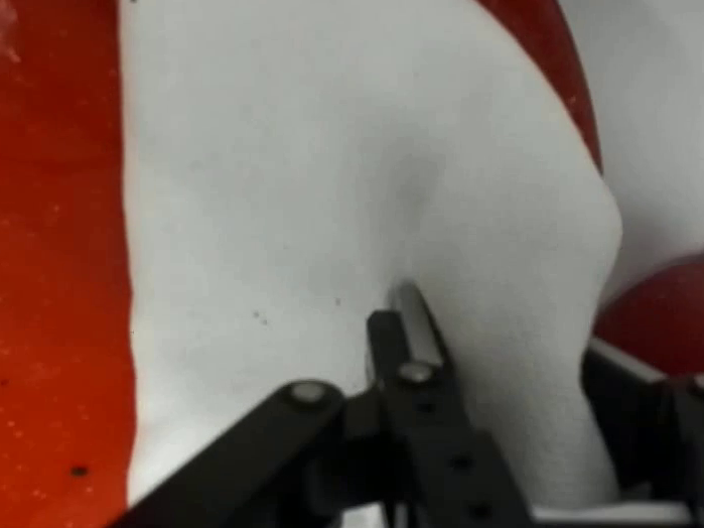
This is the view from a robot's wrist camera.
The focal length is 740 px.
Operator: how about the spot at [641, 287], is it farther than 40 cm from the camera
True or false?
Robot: False.
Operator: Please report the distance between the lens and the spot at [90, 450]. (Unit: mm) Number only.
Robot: 207
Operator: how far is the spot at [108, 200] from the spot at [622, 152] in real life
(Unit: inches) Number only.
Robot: 5.5
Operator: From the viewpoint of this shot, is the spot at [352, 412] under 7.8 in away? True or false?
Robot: True.
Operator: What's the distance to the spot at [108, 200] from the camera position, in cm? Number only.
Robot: 18.0
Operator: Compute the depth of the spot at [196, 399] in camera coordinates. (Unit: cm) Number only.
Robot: 18.3
